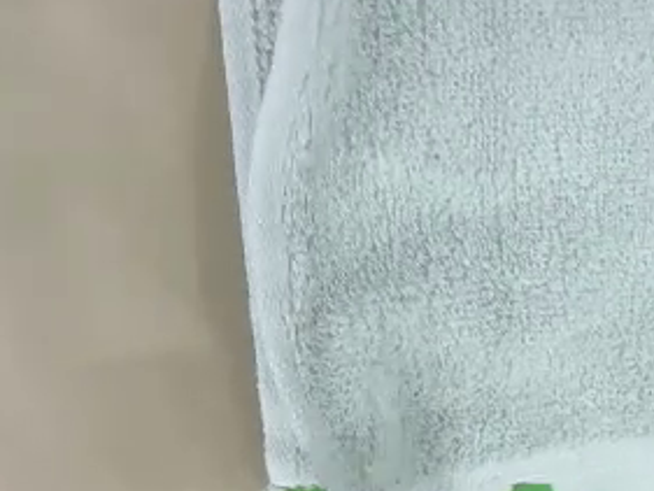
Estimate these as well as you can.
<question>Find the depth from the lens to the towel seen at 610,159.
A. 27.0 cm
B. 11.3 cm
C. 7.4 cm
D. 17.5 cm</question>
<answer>D. 17.5 cm</answer>
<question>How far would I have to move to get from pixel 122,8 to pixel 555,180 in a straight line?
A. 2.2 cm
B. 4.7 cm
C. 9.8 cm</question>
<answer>C. 9.8 cm</answer>
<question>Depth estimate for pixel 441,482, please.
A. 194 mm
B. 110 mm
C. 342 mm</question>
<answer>A. 194 mm</answer>
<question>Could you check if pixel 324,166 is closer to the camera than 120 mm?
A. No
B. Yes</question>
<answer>A. No</answer>
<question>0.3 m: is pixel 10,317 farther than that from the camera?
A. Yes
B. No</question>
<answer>B. No</answer>
